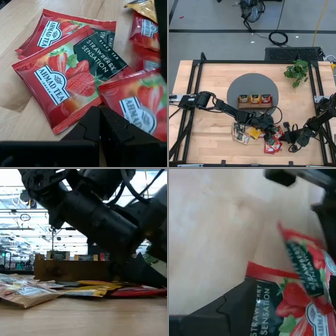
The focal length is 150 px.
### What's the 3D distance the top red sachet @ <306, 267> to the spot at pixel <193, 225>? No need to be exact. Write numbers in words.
four inches

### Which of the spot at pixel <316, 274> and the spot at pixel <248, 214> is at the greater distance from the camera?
the spot at pixel <248, 214>

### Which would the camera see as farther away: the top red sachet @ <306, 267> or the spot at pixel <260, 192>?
the spot at pixel <260, 192>

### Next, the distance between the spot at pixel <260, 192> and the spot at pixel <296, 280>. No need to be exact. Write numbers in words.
four inches

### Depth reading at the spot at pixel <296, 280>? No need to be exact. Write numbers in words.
four inches

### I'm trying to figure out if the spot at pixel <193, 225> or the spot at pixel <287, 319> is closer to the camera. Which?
the spot at pixel <287, 319>

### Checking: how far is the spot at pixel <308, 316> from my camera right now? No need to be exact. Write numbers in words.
four inches

